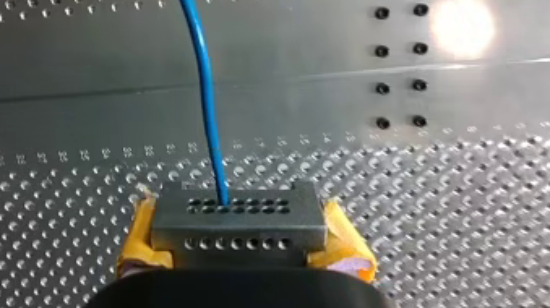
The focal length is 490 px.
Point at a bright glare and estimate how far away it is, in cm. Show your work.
Pixel: (461, 25)
Edge pixels: (440, 3), (487, 50)
Apparent size = √((487 - 440)² + (50 - 3)²) = 66 px
Physical size ≈ 5.5 cm
Depth = focal length · physical size / apparent size = 490 · 5.5 / 66 = 40.8 cm
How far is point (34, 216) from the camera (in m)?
0.47
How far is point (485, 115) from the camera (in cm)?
41.2
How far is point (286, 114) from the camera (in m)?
0.42
